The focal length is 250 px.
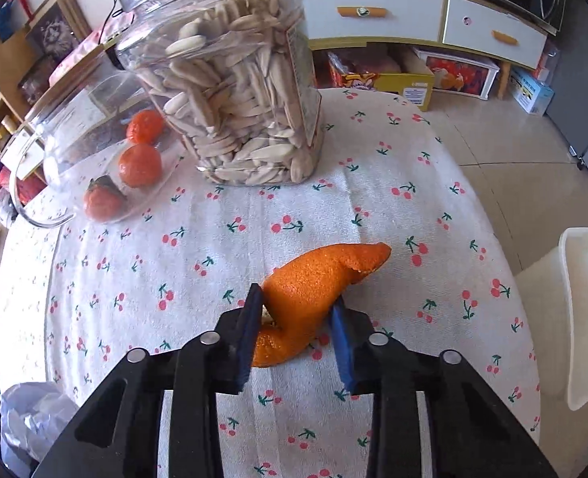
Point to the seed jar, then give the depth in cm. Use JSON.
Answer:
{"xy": [239, 77], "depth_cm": 9.6}

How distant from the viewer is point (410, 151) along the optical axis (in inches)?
6.39

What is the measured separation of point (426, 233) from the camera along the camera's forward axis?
0.445 ft

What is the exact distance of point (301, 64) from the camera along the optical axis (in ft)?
0.340

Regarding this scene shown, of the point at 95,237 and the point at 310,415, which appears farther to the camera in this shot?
the point at 95,237

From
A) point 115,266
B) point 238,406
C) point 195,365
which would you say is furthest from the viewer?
point 115,266

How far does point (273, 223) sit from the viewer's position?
0.151 metres

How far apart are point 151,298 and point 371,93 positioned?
0.824 feet

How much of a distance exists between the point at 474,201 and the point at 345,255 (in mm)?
116

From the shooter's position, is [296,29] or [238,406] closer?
[296,29]

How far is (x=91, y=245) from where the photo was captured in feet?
0.567

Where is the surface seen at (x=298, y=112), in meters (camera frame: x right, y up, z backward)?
(0.002, 0.066, -0.119)

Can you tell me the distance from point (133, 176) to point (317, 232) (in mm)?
152

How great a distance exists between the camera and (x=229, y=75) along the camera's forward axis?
0.310ft

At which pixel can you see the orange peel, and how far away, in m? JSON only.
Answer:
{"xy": [307, 291], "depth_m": 0.107}

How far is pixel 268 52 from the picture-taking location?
84 millimetres

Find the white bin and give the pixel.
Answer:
[578,315]

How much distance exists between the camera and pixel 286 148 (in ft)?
0.445

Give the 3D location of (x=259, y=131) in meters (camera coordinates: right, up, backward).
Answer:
(-0.020, 0.061, -0.132)

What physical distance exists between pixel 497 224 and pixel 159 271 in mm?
636
